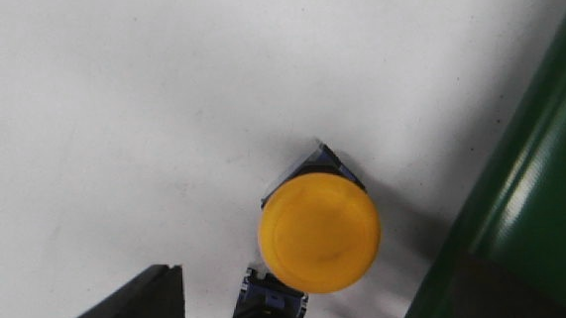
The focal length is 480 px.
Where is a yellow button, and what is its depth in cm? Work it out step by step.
Location: (320, 229)
Endpoints: (307, 292), (331, 174)
Apparent size = sqrt((331 - 307)^2 + (292 - 174)^2) = 120 px
Real size: about 3.8 cm
Distance from the camera = focal length * real size / apparent size = 480 * 3.8 / 120 = 15.2 cm
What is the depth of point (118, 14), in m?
0.208
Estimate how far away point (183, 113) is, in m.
0.216
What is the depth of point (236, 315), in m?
0.199
